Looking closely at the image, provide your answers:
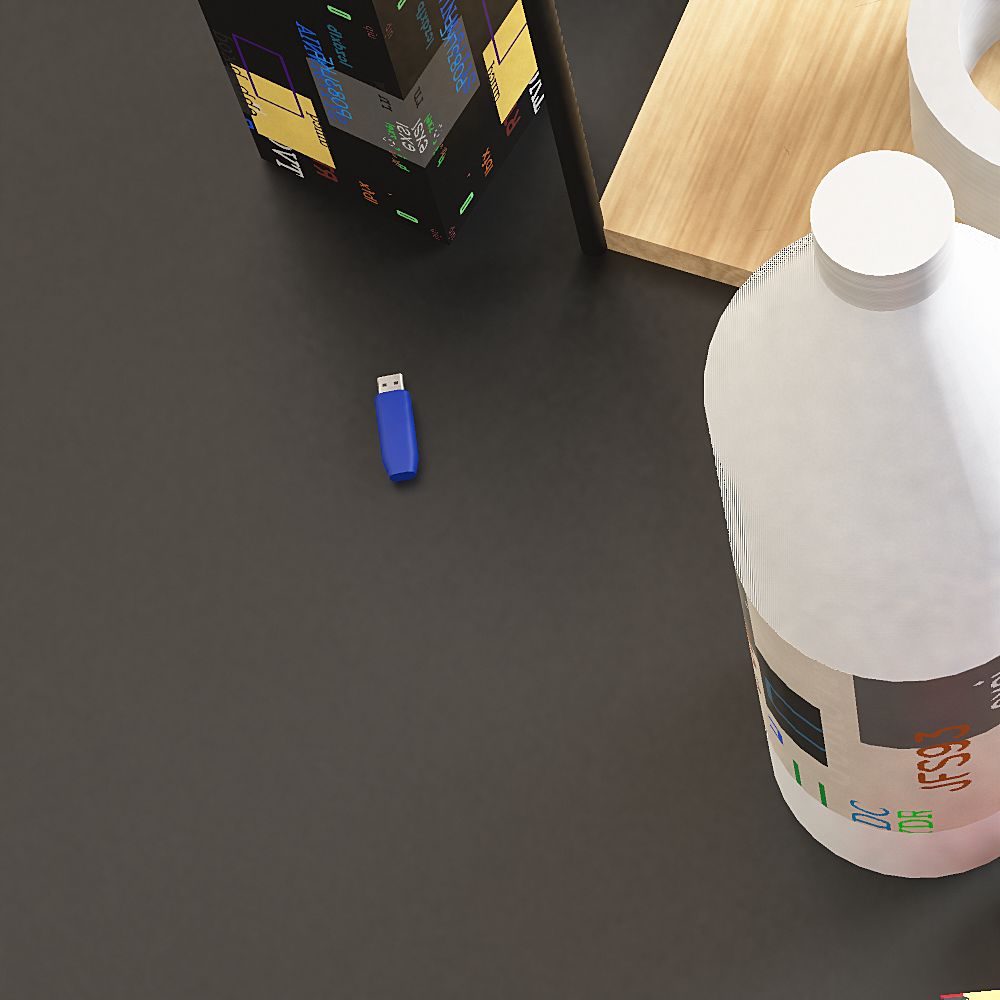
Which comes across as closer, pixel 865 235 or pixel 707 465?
pixel 865 235

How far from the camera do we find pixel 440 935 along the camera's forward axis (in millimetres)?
960

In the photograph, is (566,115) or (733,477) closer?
(733,477)

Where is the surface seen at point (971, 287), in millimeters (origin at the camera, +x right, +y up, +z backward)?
(102, 46, -709)

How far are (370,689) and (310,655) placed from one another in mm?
22

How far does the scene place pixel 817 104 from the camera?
1.04m

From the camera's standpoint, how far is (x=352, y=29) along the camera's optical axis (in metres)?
0.95

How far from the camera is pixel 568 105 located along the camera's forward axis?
3.168 ft

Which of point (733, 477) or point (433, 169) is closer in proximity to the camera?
point (733, 477)

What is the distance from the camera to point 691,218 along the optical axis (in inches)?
40.66

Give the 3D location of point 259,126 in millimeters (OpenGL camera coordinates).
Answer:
(-77, 120, -1056)

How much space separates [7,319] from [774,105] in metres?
0.26

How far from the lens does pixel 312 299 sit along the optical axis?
1.05m

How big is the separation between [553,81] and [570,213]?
0.11 metres

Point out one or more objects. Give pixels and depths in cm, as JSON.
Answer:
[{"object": "bottle", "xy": [872, 515], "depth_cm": 73.2}]

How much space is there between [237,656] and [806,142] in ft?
0.79

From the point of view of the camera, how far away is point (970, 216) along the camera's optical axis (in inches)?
39.80

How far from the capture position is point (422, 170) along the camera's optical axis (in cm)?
101.4
